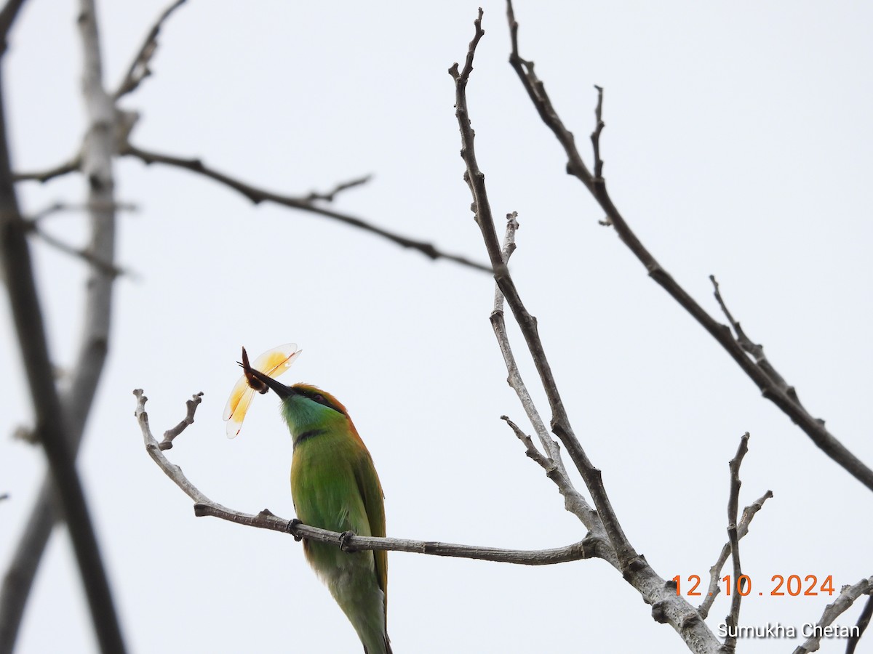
the dragonfly located at (253, 384) longest dimension: 0.047 meters
viewer distance to the dragonfly located at (253, 384): 0.575 meters
